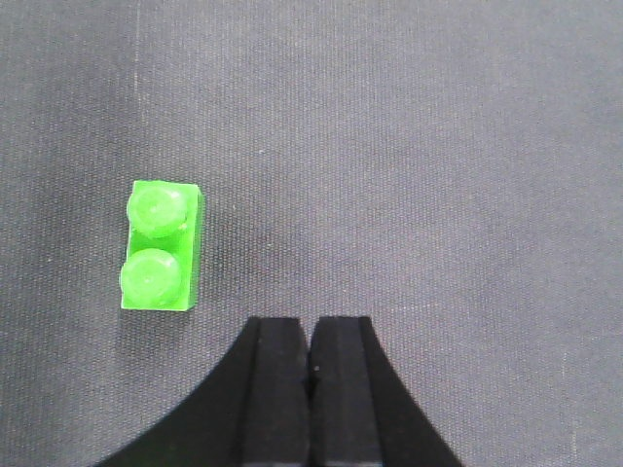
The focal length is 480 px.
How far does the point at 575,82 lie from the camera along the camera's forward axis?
30.3 centimetres

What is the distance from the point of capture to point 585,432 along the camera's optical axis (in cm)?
27.1

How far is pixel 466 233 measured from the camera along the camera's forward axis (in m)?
0.281

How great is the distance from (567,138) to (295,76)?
6.72 inches

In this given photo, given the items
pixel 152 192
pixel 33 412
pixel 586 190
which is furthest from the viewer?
pixel 586 190

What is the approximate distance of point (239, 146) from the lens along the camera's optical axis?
0.273 m

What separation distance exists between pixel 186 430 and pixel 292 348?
0.096 ft

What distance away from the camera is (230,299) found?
0.855 ft

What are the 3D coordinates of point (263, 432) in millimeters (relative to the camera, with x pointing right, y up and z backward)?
(-6, -34, -73)

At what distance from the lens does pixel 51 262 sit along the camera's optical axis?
25.7cm

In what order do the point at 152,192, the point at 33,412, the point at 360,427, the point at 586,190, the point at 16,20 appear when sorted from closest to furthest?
the point at 360,427 < the point at 152,192 < the point at 33,412 < the point at 16,20 < the point at 586,190

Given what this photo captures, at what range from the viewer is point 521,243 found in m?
0.284

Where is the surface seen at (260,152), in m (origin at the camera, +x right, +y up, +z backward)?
(-0.024, 0.034, -0.274)

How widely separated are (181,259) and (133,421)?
93 mm

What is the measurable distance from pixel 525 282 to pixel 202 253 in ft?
0.608

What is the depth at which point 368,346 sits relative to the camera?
0.317ft

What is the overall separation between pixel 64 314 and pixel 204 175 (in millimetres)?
104

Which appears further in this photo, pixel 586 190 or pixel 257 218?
pixel 586 190

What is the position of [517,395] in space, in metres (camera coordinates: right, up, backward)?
(0.120, -0.103, -0.270)

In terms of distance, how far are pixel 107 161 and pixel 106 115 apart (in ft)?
0.085

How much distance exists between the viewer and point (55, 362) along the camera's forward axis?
0.250 m

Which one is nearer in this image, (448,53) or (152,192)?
(152,192)

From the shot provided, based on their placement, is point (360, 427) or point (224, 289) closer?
point (360, 427)
